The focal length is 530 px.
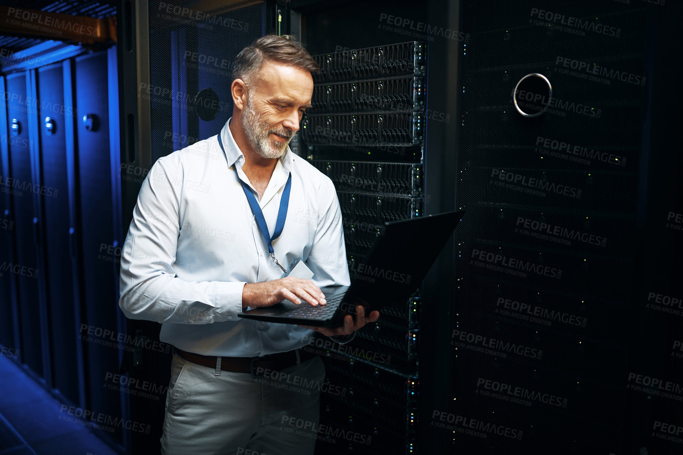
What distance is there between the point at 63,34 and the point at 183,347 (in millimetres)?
1731

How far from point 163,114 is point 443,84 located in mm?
975

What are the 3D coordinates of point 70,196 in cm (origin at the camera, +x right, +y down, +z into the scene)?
(-159, -18, 312)

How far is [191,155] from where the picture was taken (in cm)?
171

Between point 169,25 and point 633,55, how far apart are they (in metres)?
1.46

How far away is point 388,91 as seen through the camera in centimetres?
204

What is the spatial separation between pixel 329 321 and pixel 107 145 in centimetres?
199

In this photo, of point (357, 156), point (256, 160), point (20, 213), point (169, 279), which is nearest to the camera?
point (169, 279)

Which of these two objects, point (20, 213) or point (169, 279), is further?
point (20, 213)

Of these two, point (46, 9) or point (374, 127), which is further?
point (46, 9)

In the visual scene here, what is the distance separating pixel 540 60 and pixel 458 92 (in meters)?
0.28

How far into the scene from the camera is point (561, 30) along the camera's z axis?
1615mm

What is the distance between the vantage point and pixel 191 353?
1.71 metres

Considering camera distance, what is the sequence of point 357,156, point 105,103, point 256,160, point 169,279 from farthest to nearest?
point 105,103
point 357,156
point 256,160
point 169,279

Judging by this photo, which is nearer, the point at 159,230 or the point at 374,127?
the point at 159,230

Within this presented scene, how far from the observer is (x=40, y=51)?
129 inches

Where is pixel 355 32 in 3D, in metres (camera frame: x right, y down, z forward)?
(0.06, -0.81, 2.20)

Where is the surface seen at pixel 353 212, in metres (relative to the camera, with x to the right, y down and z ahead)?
(0.05, -0.06, 2.23)

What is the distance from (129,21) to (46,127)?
1955 mm

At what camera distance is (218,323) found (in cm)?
170

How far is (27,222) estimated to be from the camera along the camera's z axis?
3.76m

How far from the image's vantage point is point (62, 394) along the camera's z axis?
11.9 ft

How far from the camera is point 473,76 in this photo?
5.97 ft
